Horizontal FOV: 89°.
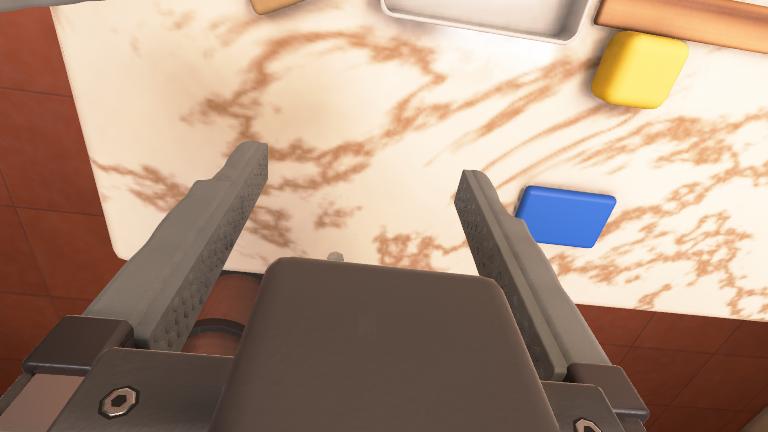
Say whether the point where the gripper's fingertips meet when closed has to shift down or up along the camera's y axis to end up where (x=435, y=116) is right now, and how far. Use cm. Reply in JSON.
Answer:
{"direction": "up", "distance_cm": 6.6}

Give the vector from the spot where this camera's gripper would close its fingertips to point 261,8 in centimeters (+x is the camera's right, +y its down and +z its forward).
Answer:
(-7.5, -12.3, 9.9)

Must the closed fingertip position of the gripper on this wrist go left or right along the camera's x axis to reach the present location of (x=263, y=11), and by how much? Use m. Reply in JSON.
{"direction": "left", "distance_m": 0.074}

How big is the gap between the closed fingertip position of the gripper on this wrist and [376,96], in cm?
17.2

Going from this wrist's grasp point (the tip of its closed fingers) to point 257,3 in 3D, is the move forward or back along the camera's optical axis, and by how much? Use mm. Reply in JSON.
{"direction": "forward", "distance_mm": 97}

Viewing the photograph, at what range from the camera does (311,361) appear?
3.7 centimetres

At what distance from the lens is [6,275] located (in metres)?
1.515

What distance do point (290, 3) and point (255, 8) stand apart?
0.079 ft

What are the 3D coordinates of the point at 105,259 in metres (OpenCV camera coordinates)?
(-1.054, 0.165, 1.487)

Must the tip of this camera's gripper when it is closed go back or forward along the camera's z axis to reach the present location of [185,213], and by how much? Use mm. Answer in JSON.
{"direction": "back", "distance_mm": 59}

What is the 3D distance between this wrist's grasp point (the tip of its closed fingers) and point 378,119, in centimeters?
17.5

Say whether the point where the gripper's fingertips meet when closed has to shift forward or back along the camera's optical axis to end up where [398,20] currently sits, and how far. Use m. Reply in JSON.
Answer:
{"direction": "forward", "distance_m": 0.124}

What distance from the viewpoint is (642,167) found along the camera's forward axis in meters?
0.360

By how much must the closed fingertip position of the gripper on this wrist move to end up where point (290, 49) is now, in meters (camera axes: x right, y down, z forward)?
(-0.064, -0.109, 0.133)

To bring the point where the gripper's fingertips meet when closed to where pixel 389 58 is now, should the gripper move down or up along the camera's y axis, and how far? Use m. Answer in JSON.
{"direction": "up", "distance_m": 0.105}

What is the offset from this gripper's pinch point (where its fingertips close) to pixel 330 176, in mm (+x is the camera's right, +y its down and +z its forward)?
(-41, -18, 190)

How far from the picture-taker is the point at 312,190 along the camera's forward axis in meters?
0.364

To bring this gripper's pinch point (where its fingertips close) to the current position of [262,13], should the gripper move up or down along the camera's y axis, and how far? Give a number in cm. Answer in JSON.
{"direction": "up", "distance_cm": 12.1}
